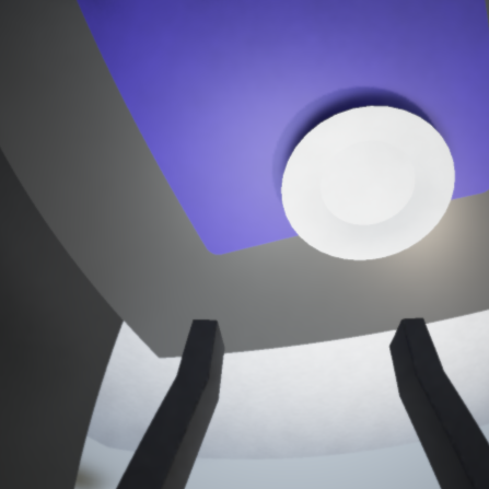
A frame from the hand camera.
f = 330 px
Input: How far are the fingers' ends from the plate seen at (368, 183)? Round it.
Output: roughly 21 centimeters
Input: What's the forward offset of the spot at (467, 39) from the fingertips along the tool axis? Round it.
Output: roughly 20 centimeters
Input: Which side of the fingers is the spot at (209, 276) on, and how far over? Round it.
Output: left by 10 centimeters
Input: In this picture, the spot at (467, 39) is left of the gripper or right?
Output: right
Input: how much further forward from the gripper tips to the spot at (209, 276)
Round it.
Output: roughly 20 centimeters
